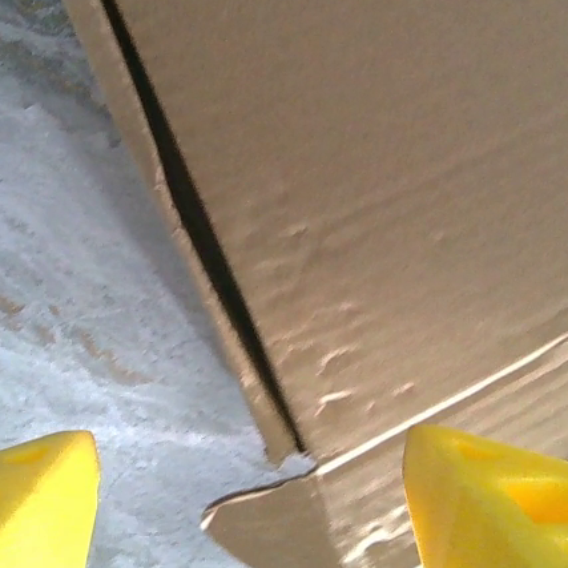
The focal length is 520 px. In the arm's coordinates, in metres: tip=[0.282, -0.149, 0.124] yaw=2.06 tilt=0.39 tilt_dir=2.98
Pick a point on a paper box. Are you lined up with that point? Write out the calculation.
Paper box: pixel (409, 180)
Spot straight below the gripper: (176, 314)
Error right in the image ≈ 0.061 m
Error up in the image ≈ 0.049 m
Image right, in the arm's axes = (cos(yaw), sin(yaw)) = (cos(2.06), sin(2.06)) = (-0.470, 0.883)
Image up, in the arm's axes = (-sin(yaw), cos(yaw)) = (-0.883, -0.470)
Move = error right · image right + error up · image up = 0.061 · (-0.470, 0.883) + 0.049 · (-0.883, -0.470) = (-0.072, 0.031) m
Goal = tip + move = (0.282, -0.149) + (-0.072, 0.031) = (0.210, -0.118) m
Distance to move = √((-0.072)² + 0.031²) = 0.078 m
Lined up (within 0.02 m)? 0.078 ≥ 0.02, so no
